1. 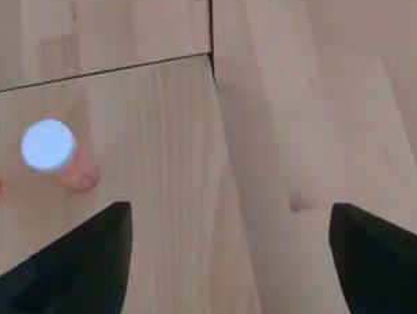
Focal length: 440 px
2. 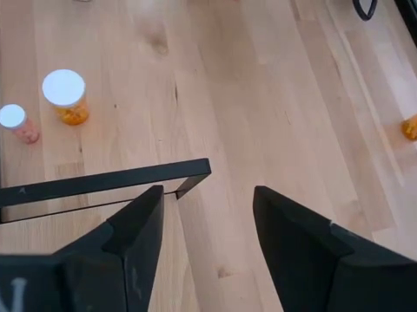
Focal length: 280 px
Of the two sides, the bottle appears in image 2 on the left.
